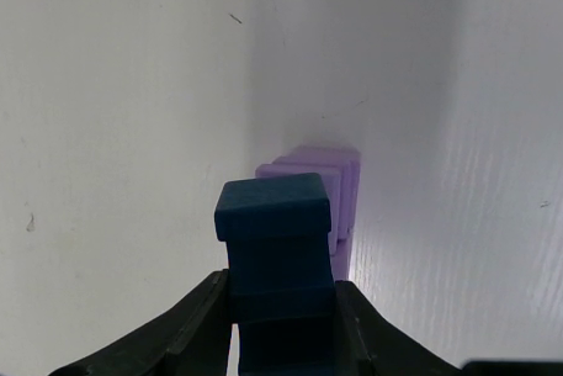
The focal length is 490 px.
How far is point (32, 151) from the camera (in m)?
0.24
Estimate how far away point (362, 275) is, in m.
0.24
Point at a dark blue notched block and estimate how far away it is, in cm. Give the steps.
Position in the image: (290, 205)
Edge pixels: (215, 213), (328, 202)
Apparent size = sqrt((328 - 215)^2 + (213 - 202)^2) = 114 px
Real size: about 2.9 cm
Depth = focal length * real size / apparent size = 490 * 2.9 / 114 = 12.5 cm
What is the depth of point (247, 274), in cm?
13.3
